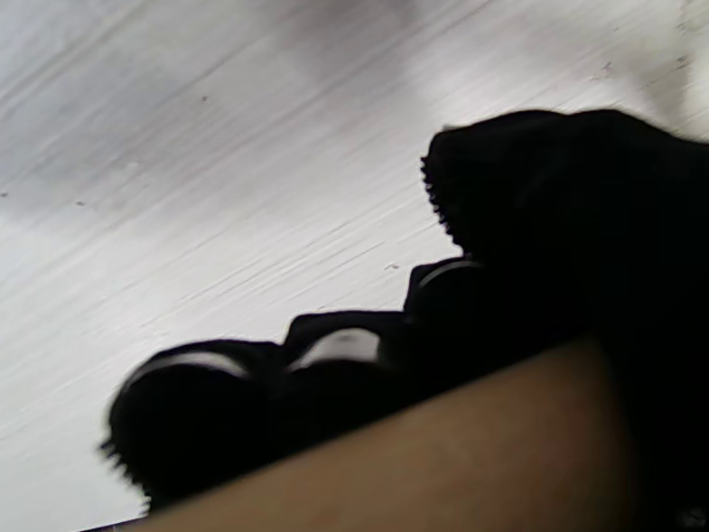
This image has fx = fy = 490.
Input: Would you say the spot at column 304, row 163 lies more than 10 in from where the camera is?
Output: no
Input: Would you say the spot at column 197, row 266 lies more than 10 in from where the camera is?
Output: no
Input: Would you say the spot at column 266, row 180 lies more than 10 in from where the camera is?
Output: no
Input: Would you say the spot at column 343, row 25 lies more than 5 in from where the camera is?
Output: no
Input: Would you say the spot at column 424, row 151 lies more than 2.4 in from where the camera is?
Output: yes
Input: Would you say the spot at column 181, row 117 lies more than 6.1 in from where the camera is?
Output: no
